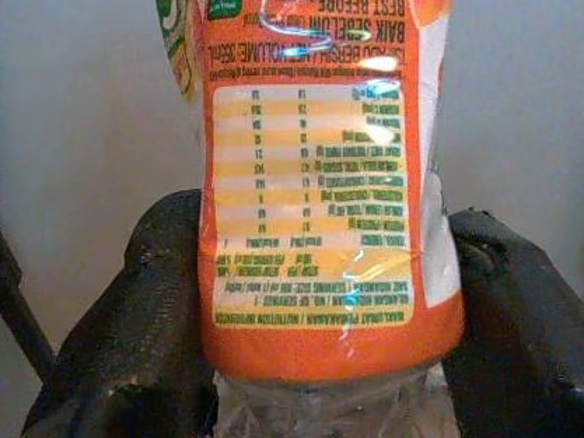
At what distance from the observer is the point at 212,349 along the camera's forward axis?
0.07 m

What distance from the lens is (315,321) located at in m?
0.07

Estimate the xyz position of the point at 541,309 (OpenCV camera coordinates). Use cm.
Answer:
(2.8, 1.0, 6.7)

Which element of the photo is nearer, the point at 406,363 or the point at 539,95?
the point at 406,363

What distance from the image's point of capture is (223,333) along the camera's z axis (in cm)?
6.9

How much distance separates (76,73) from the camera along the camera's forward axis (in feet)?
1.52

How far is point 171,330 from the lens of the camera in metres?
0.07

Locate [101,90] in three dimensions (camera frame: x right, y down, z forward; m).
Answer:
(-0.161, -0.109, 0.477)

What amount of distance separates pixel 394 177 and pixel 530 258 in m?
0.02

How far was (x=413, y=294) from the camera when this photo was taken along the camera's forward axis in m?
0.07

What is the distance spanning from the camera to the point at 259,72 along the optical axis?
0.07 m

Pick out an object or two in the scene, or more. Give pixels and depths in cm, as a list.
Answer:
- bottle [317,126]: 6.7 cm

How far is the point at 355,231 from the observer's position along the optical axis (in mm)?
67

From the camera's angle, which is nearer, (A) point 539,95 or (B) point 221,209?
(B) point 221,209
